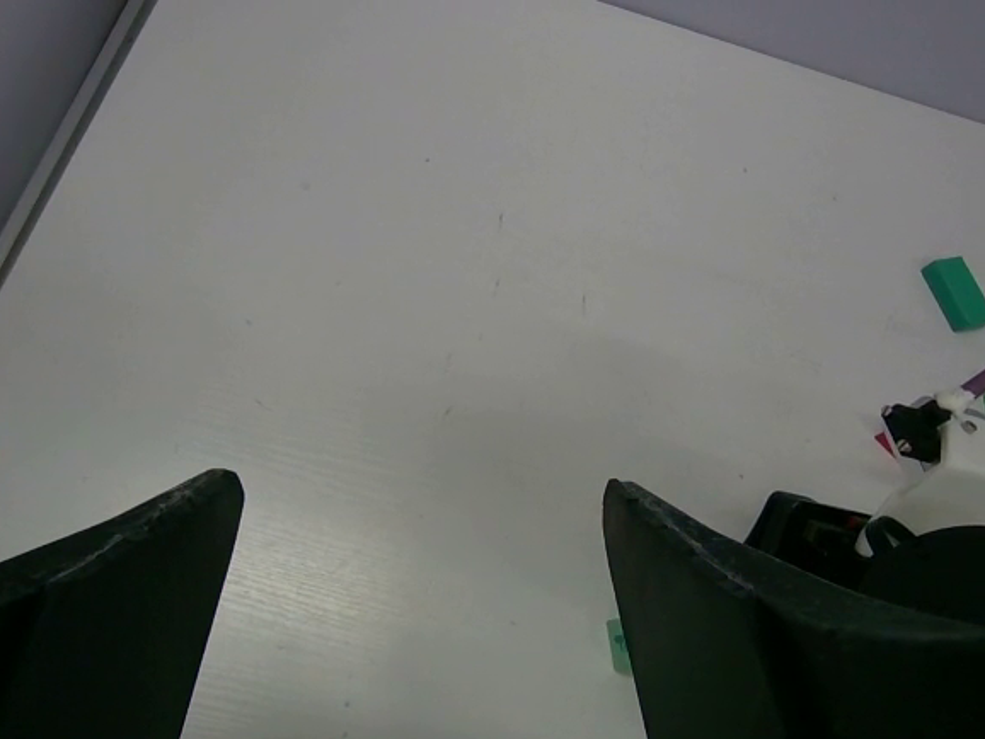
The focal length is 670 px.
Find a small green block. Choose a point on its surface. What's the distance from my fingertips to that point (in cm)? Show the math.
Where the fingertips would meet: pixel (417, 490), depth ~ 14.9 cm
Small green block: pixel (958, 293), depth ~ 52.8 cm
Ahead = object depth - fingertip depth = 52.8 - 14.9 = 37.9 cm
Right of the fingertips ~ 41.6 cm
Down from the fingertips ~ -11.4 cm
Distance = sqrt(ahead**2 + right**2 + down**2) = sqrt(37.9**2 + 41.6**2 + (-11.4)**2) = 57.4 cm
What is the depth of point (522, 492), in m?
0.42
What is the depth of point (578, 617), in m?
0.40
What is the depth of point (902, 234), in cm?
55.8
